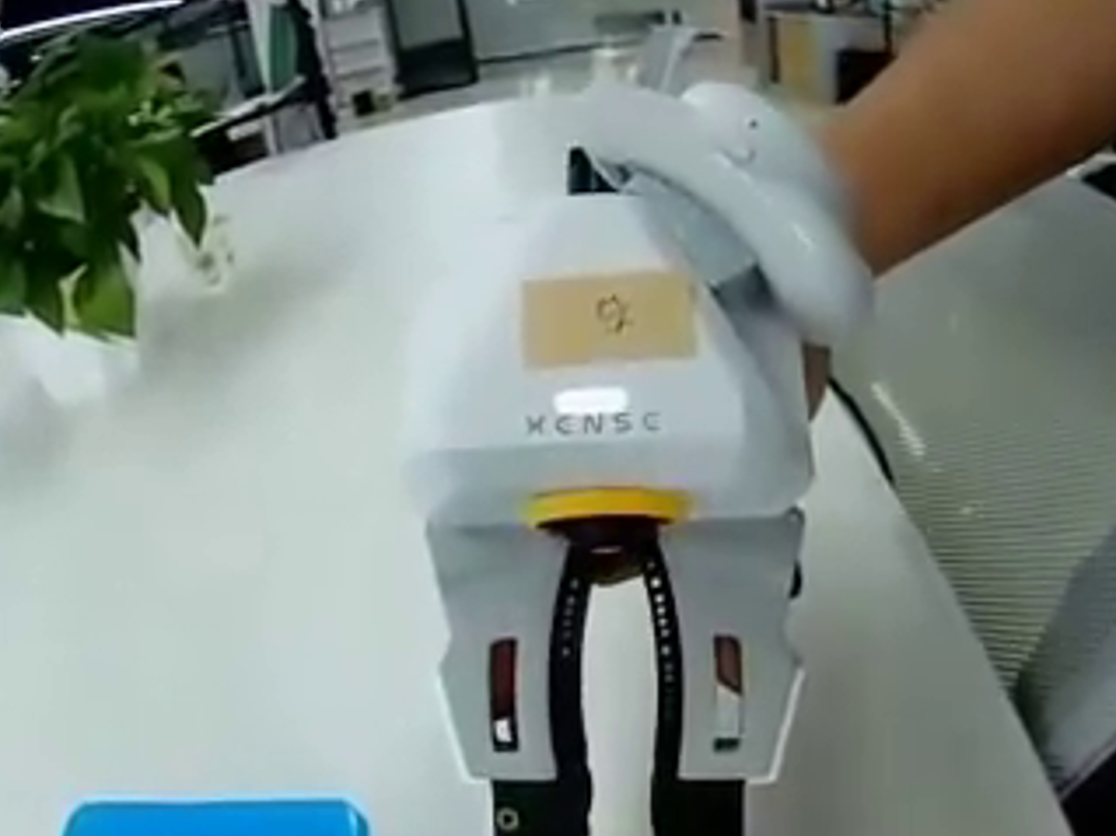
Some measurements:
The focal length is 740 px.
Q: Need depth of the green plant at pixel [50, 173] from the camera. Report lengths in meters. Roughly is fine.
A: 0.40m from the camera.
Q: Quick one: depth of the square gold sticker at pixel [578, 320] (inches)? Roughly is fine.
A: It's about 5in away.
